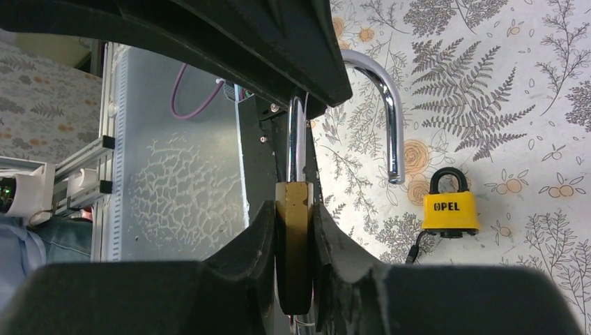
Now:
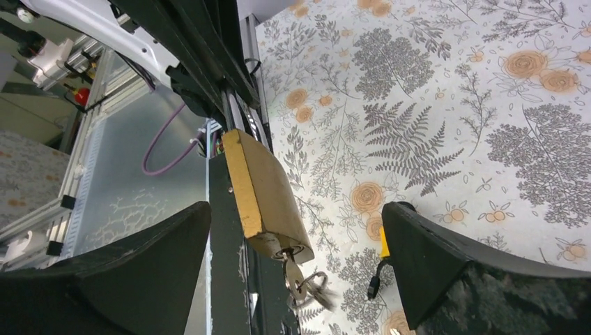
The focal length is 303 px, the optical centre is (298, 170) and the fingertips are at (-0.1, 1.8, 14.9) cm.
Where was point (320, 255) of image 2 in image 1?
[358, 215]
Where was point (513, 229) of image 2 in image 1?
[580, 207]
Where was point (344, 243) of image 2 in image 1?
[383, 206]
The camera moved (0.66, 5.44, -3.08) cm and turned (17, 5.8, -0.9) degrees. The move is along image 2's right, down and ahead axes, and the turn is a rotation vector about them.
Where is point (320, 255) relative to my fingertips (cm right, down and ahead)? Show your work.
Same point in image 1: (358, 215)
Lens distortion: small
Without the rotation = (358, 215) rotated by (-17, -5.8, 0.9) degrees = (329, 314)
Disparity in y = 314 - 255 = 59 px
Pixels from centre = 314 - 170 = 144 px
Depth = (focal length × move down - pixels from centre × move ahead) / disparity = (303 × 5.44 - 144 × (-3.08)) / 59 = (1648.32 - (-443.52)) / 59 = 2091.84 / 59 = 35.5 cm
Right of the camera = (x - centre x) × depth / focal length = (320 - 298) × 35.5 / 303 = 2.6 cm
Down from the camera = (y - centre y) × depth / focal length = (255 - 170) × 35.5 / 303 = 10.0 cm
Offset = (right, down, depth) - fingertips = (2.6, 10.0, 35.5) - (-0.1, 1.8, 14.9) = (2.7, 8.2, 20.6) cm
Would closing now pinch that exact spot? no
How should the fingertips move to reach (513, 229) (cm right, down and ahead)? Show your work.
Same point in image 1: (580, 207)
Lens distortion: small
Without the rotation = (580, 207) rotated by (-17, -5.8, 0.9) degrees = (546, 301)
Disparity in y = 301 - 229 = 72 px
Pixels from centre = 301 - 170 = 131 px
Depth = (focal length × move down - pixels from centre × move ahead) / disparity = (303 × 5.44 - 131 × (-3.08)) / 72 = (1648.32 - (-403.48)) / 72 = 2051.8 / 72 = 28.5 cm
Right of the camera ≈ 20.5 cm
Down from the camera ≈ 5.6 cm
Offset = (right, down, depth) - fingertips = (20.5, 5.6, 28.5) - (-0.1, 1.8, 14.9) = (20.6, 3.8, 13.6) cm
Would closing now pinch that exact spot? no
